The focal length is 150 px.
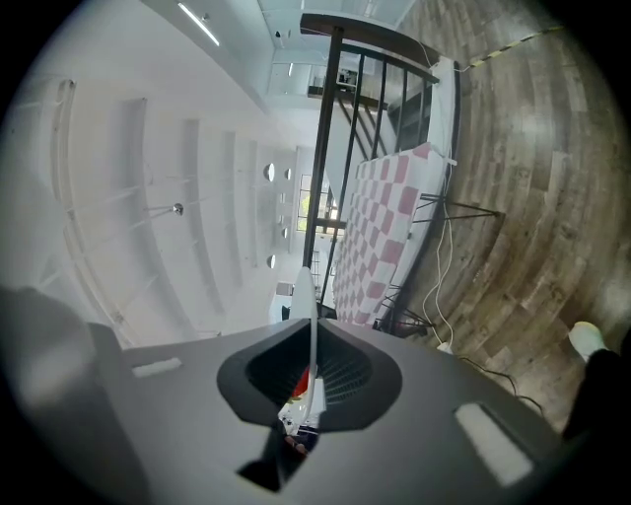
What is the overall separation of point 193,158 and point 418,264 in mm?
4623

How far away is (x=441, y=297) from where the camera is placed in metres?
0.953

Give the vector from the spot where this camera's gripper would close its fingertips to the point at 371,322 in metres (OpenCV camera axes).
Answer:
(0.286, 0.317, 0.598)

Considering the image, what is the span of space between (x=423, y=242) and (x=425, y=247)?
5.8 centimetres

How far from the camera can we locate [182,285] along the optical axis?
2843 mm

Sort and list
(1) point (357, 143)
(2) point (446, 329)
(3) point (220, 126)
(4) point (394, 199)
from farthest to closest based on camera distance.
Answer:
1. (3) point (220, 126)
2. (1) point (357, 143)
3. (2) point (446, 329)
4. (4) point (394, 199)

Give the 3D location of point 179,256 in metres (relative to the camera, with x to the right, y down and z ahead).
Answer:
(-3.167, 0.152, 2.741)

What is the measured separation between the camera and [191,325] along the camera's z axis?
3.031m

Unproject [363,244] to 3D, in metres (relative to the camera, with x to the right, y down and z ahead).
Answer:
(0.237, -0.032, 0.746)

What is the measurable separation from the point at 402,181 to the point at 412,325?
1.268 meters

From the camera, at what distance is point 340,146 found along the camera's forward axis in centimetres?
216.0

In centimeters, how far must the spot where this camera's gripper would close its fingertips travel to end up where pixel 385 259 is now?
50.5

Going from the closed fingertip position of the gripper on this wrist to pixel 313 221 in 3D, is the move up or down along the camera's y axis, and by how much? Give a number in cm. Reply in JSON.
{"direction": "up", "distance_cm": 28.6}

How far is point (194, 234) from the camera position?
10.377ft

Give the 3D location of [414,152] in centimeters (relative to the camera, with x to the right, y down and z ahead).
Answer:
(30.3, -30.5, 36.7)

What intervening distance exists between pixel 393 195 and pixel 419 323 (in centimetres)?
121.1

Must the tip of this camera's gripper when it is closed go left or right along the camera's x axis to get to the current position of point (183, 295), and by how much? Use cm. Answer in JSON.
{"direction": "left", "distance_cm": 324.8}

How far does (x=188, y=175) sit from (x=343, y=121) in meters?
3.439

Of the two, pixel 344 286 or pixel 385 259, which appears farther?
pixel 344 286

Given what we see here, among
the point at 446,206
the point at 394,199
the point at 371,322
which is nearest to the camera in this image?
the point at 394,199

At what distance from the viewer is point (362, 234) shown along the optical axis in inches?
30.28

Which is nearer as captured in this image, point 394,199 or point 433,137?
point 394,199

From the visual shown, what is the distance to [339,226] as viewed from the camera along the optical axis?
1.231 m

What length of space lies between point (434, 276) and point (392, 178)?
1.030m

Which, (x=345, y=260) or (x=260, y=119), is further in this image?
(x=260, y=119)

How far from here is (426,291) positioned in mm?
1125

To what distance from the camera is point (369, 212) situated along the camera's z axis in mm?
703
